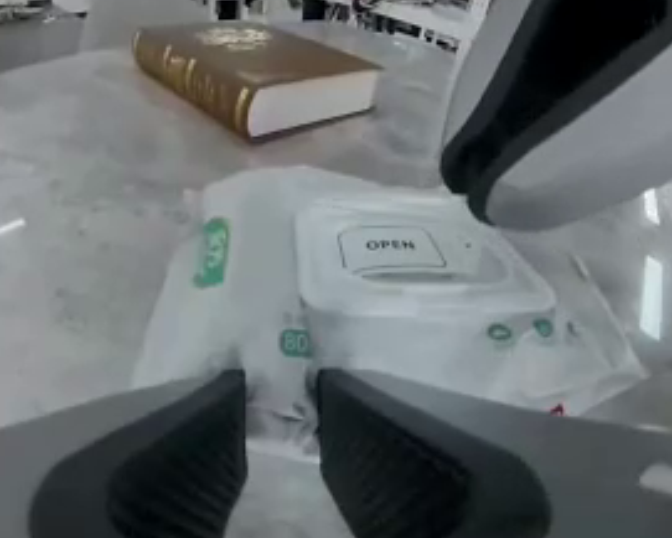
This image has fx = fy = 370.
Q: Taking depth into account, what's the distance between pixel column 65, row 288 and pixel column 311, row 363?
A: 121 mm.
Q: Taking depth into account, what's the distance between pixel column 229, row 407 and the white flip lid at pixel column 405, row 261?
A: 85 mm.
Q: Taking depth into account, what's the distance between pixel column 519, row 202 and the wet wipes pack at pixel column 363, row 321?
A: 68 mm.
Q: Taking depth into account, what's the distance between pixel column 373, row 159 and pixel column 254, row 68?
A: 126 mm.
Q: Need depth of the wet wipes pack at pixel column 363, row 321 from the camera.
A: 140 mm.
Q: From where this photo was taken, how far away is the white flip lid at pixel column 405, row 261?
A: 151 mm.
Q: Compute the depth of pixel column 231, row 231 in camera coordinates.
A: 148 mm.
